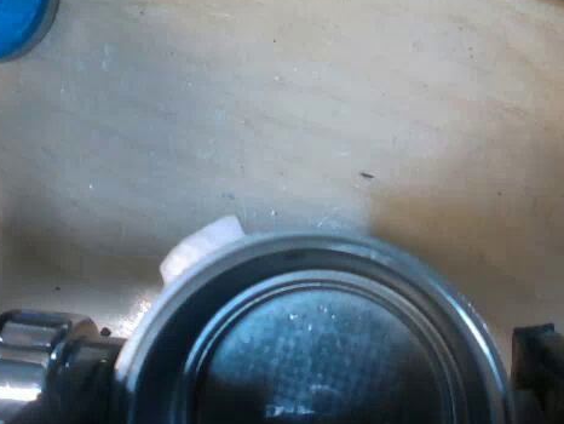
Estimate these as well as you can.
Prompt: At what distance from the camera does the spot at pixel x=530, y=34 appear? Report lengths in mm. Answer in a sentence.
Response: Relative to the camera, the spot at pixel x=530, y=34 sits at a depth of 227 millimeters.

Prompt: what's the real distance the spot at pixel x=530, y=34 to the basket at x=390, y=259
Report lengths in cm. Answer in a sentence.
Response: The actual distance between the spot at pixel x=530, y=34 and the basket at x=390, y=259 is close to 14.4 centimeters.

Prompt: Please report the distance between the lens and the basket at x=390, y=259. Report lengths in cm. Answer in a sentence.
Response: From the viewpoint of this photo, the basket at x=390, y=259 is 11.1 centimeters away.

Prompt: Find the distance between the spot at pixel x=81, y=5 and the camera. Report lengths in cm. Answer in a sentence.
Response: The spot at pixel x=81, y=5 has a depth from the camera of 26.0 centimeters.

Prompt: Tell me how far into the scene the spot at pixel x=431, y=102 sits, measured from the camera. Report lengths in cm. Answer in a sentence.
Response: Relative to the camera, the spot at pixel x=431, y=102 sits at a depth of 23.3 centimeters.

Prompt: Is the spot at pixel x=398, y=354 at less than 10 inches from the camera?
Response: yes

